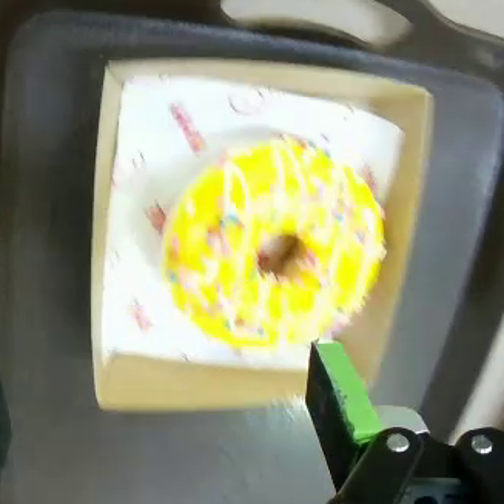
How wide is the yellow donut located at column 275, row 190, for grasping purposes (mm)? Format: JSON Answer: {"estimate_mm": 90}
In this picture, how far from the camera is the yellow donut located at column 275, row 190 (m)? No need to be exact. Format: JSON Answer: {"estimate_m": 0.21}
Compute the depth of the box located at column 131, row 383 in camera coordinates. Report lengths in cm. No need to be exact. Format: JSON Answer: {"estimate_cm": 24}
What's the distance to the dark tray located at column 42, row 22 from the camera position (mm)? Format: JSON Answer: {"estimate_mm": 214}
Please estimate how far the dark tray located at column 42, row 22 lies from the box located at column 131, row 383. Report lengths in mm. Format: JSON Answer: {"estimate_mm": 159}
